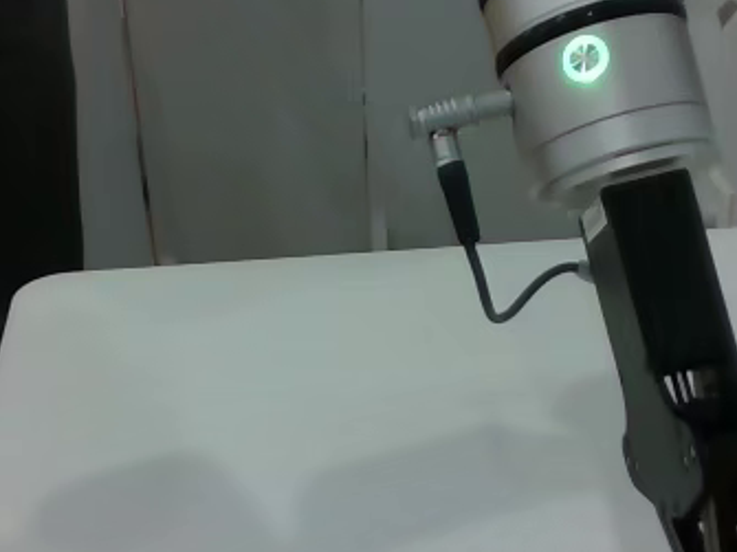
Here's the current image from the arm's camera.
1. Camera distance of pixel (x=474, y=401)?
63 centimetres
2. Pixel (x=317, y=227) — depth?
200 centimetres
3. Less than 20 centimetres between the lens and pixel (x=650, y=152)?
no
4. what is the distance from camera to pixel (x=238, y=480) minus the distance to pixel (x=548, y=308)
-15 centimetres
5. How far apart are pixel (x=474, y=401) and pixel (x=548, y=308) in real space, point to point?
11 centimetres
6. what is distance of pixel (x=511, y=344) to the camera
68 centimetres
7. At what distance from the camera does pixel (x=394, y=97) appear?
189 centimetres
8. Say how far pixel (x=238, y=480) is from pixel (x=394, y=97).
137 centimetres
